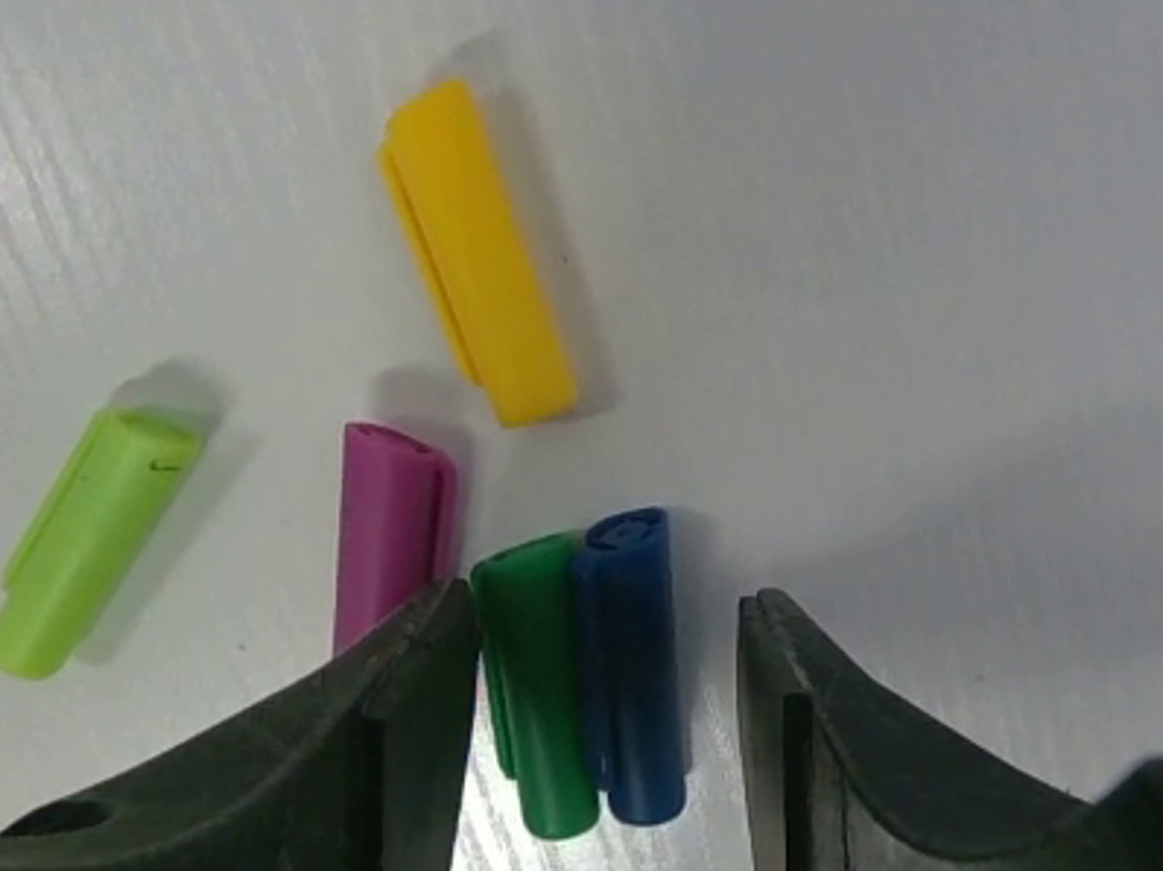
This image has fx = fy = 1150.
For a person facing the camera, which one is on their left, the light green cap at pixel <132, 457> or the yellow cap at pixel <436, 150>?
the yellow cap
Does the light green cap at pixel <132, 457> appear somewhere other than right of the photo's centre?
yes
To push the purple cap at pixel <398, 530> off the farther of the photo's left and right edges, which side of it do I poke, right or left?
left
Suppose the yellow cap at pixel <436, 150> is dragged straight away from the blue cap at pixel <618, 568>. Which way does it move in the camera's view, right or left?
left
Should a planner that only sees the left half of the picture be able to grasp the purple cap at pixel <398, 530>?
yes
